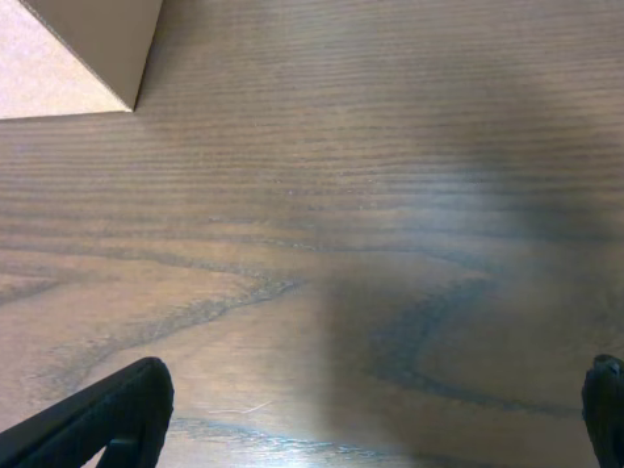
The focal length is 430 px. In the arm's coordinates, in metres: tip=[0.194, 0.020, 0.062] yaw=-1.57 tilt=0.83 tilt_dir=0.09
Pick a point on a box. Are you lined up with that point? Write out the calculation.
Box: pixel (49, 54)
Spot straight below the gripper: (394, 401)
Error right in the image ≈ -0.155 m
Error up in the image ≈ 0.148 m
Image right, in the arm's axes = (cos(yaw), sin(yaw)) = (cos(-1.57), sin(-1.57)) = (0.001, -1.000)
Image up, in the arm's axes = (-sin(yaw), cos(yaw)) = (1.000, 0.001)
Move = error right × image right + error up × image up = -0.155 × (0.001, -1.000) + 0.148 × (1.000, 0.001) = (0.148, 0.155) m
Target = tip + move = (0.194, 0.020) + (0.148, 0.155) = (0.342, 0.175) m
Length of the move = √(0.148² + 0.155²) = 0.214 m
Lined up (within 0.02 m)? 0.214 ≥ 0.02, so no
